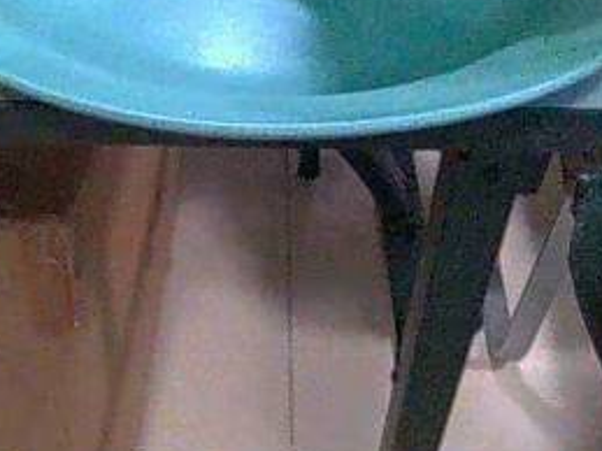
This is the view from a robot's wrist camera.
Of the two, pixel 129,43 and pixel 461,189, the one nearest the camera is pixel 129,43.
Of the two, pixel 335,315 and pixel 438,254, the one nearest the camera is pixel 438,254.
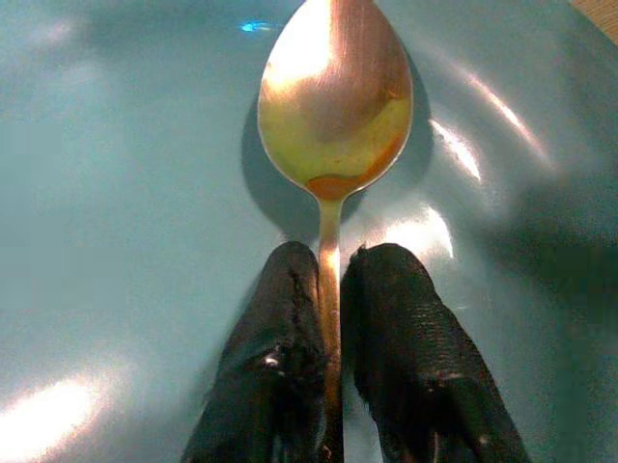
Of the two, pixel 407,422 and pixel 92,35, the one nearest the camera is pixel 407,422.
